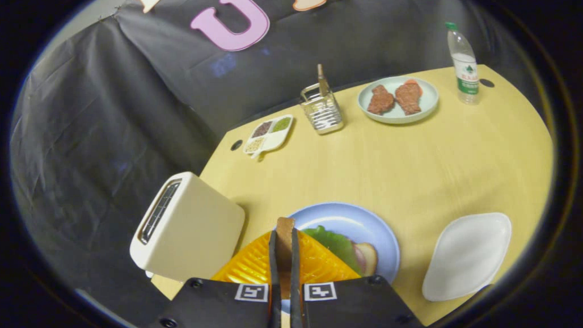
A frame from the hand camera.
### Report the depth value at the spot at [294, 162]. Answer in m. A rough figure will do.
The spot at [294, 162] sits about 0.43 meters away.

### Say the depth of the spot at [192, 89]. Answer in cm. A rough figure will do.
That's 75 centimeters.

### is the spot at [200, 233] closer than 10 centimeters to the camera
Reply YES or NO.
NO

